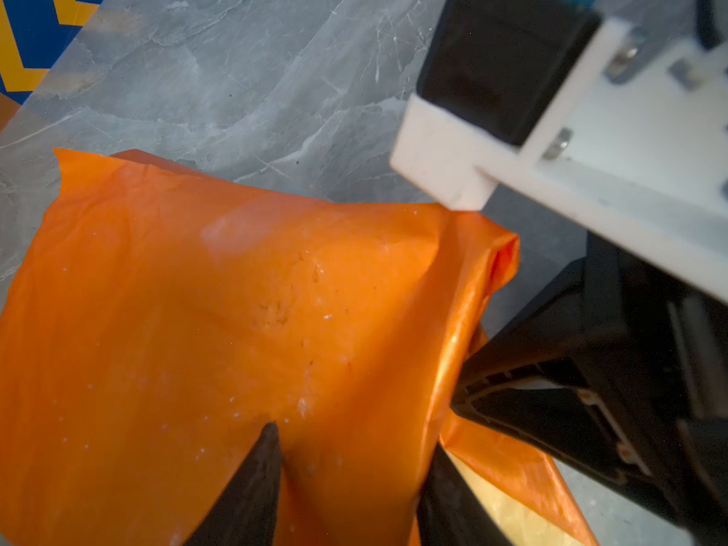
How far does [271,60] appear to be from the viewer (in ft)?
0.75

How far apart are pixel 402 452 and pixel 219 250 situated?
85 millimetres

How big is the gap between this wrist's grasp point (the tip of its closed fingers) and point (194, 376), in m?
0.06

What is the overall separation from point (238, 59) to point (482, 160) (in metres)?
0.24

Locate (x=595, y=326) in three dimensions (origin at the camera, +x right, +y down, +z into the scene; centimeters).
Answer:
(5.6, 1.2, 7.8)

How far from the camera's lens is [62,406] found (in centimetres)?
11.0

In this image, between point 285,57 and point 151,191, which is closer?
point 151,191

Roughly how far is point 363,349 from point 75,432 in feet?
0.36

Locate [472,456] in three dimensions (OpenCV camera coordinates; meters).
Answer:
(0.048, 0.076, 0.141)

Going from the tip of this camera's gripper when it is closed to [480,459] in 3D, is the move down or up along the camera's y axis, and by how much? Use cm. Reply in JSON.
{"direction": "down", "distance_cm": 2.8}

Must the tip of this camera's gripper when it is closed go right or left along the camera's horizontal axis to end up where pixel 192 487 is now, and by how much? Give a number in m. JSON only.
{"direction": "left", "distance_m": 0.049}

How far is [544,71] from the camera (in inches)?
2.44

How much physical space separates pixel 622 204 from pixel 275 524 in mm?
115

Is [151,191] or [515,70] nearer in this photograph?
[515,70]

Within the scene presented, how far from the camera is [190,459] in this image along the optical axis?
0.10 meters

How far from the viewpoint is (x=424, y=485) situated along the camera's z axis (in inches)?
3.09

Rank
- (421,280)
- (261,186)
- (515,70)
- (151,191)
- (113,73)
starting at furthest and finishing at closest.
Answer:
(113,73), (261,186), (151,191), (421,280), (515,70)

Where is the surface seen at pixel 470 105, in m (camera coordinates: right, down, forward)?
(0.024, -0.036, 0.072)

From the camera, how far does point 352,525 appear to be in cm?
8.0

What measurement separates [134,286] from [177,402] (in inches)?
1.77

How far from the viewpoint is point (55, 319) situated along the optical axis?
0.12m

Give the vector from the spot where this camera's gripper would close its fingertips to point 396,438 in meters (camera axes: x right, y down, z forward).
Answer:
(0.014, -0.010, -0.016)

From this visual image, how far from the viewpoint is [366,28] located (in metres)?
0.22

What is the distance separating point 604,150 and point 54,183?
14.47 inches

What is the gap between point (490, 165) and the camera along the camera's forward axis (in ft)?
0.25

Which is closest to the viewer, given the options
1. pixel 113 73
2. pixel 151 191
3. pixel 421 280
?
pixel 421 280
